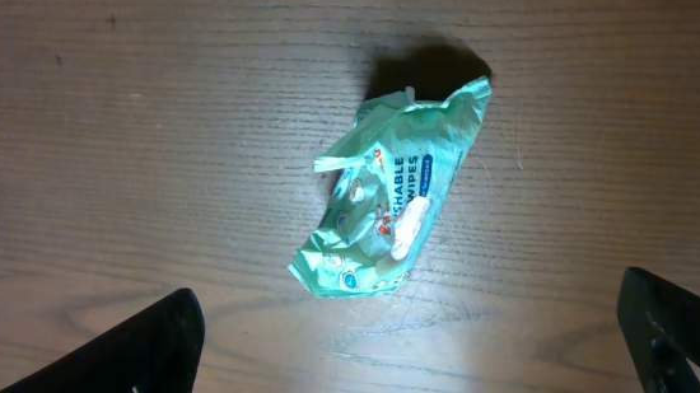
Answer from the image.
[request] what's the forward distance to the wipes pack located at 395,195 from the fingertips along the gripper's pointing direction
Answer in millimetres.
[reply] 68
